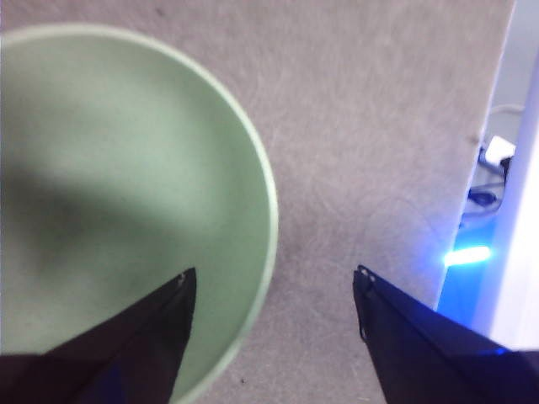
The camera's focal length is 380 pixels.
**Next target the green bowl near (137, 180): what gripper-frame move gets the fingertips there in centimeters? Round it. Reply in plain English.**
Estimate: 8 cm to the left, 1 cm up and 10 cm forward.

